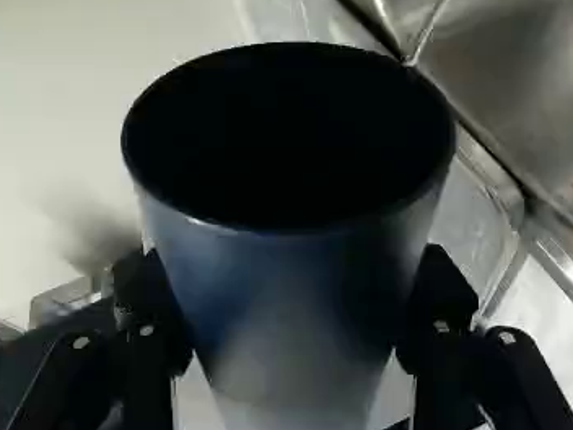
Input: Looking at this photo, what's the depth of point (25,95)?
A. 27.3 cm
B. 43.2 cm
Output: B
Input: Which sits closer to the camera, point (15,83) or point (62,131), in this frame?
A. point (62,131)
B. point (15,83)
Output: B
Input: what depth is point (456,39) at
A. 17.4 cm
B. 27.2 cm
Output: B
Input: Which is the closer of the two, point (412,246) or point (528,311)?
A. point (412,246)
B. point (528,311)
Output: A
